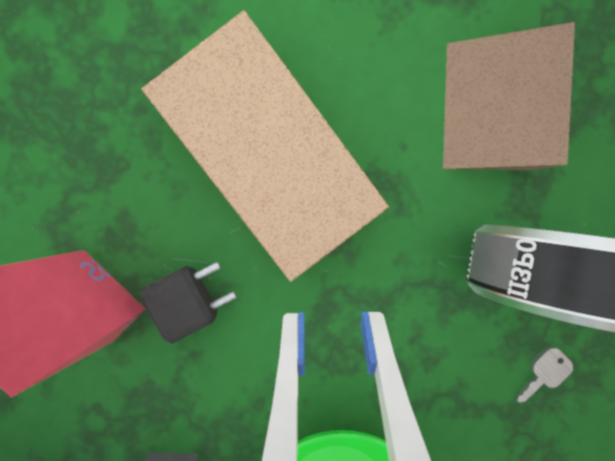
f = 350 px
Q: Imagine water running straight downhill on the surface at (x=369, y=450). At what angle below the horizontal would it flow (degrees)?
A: approx. 35°
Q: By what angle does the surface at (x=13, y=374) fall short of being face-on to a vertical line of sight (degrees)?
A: approx. 90°
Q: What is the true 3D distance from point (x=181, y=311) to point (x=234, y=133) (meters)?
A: approx. 0.099 m
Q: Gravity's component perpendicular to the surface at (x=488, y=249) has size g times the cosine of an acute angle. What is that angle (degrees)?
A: approx. 85°
